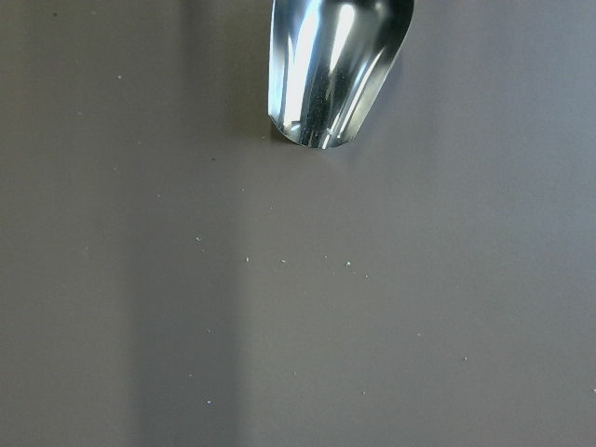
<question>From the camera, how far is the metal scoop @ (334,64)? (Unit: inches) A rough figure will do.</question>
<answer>roughly 12 in</answer>
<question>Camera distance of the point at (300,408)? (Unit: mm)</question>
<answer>roughly 350 mm</answer>
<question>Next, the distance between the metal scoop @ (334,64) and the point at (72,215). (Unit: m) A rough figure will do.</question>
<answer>roughly 0.24 m</answer>
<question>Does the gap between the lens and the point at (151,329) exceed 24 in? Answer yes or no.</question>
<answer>no</answer>
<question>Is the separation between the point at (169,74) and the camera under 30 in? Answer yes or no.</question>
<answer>yes</answer>
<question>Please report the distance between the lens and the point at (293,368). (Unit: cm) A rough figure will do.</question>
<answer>roughly 35 cm</answer>
